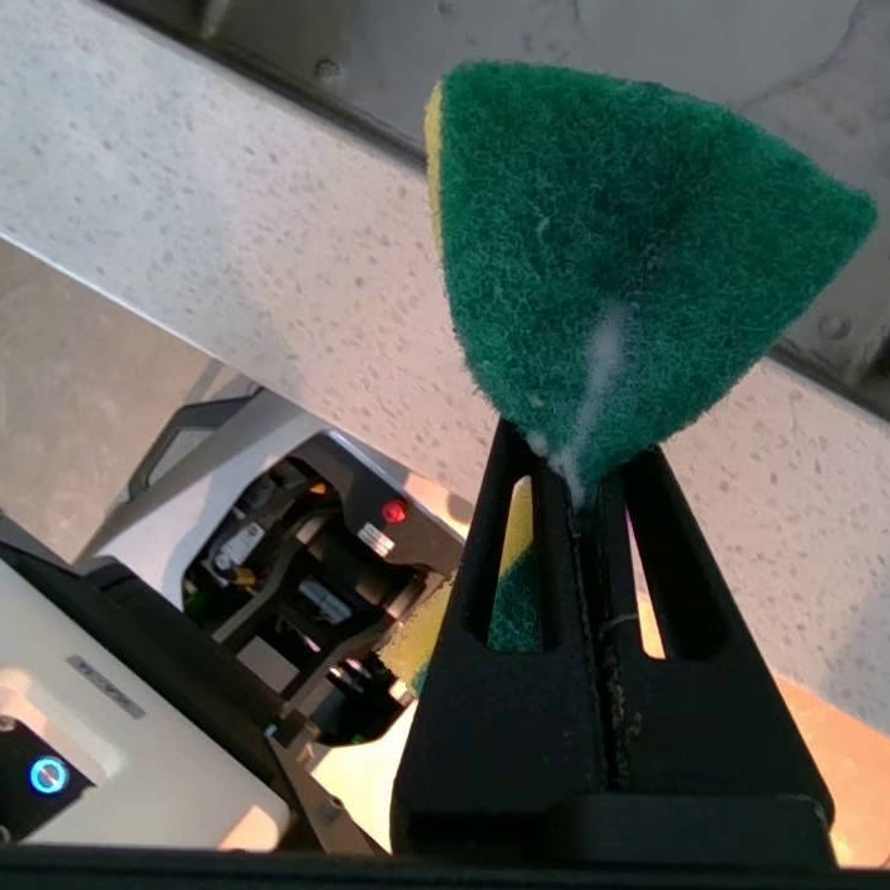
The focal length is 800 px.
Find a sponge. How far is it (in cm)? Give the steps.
Position in the image: (648, 233)
Opposite edges: (447, 76), (744, 372)
Apparent size = √((744 − 447)² + (372 − 76)²) = 419 px
True size ≈ 5.2 cm
Depth = focal length × true size ÷ apparent size = 800 × 5.2 ÷ 419 = 9.9 cm
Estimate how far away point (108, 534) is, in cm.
107.2
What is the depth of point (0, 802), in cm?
37.3
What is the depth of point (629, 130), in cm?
9.7
